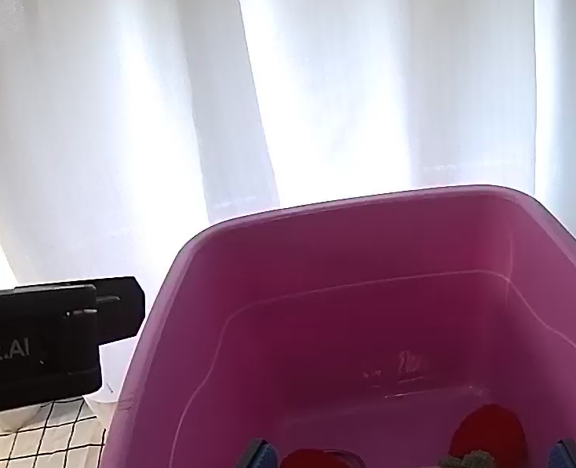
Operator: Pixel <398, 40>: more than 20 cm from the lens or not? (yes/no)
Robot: yes
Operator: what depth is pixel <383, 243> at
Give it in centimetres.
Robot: Approximately 34.5 cm.
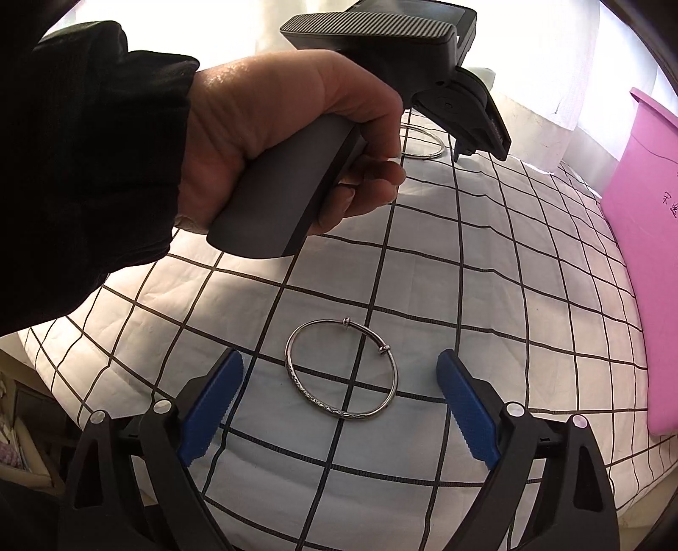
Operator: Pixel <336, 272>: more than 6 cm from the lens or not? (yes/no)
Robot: yes
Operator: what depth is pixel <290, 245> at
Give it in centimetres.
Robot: Approximately 9.4 cm.
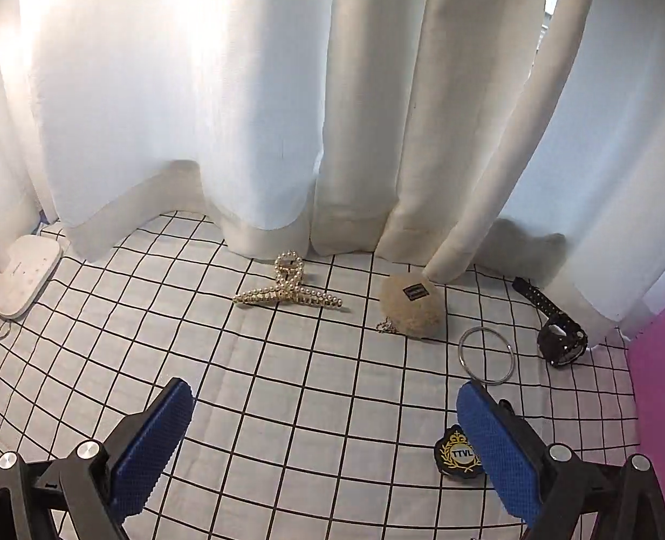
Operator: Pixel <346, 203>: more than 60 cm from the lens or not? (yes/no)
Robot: no
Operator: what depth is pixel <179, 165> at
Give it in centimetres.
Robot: Approximately 38.6 cm.
